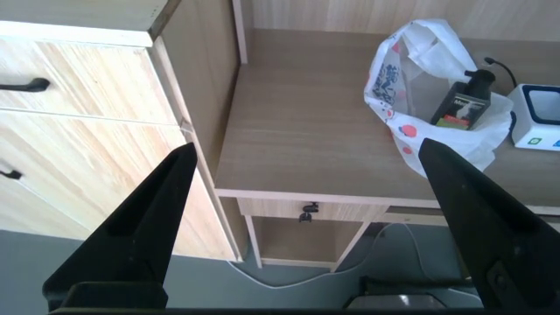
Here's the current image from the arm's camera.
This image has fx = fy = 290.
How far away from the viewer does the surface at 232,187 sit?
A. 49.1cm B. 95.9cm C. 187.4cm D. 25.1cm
A. 49.1cm
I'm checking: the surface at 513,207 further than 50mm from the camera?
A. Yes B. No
A. Yes
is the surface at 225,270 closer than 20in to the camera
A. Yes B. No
B. No
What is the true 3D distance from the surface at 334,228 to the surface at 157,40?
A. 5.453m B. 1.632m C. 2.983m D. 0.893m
D. 0.893m
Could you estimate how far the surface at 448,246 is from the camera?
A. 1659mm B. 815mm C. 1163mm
C. 1163mm
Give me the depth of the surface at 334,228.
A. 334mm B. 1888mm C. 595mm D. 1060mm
D. 1060mm
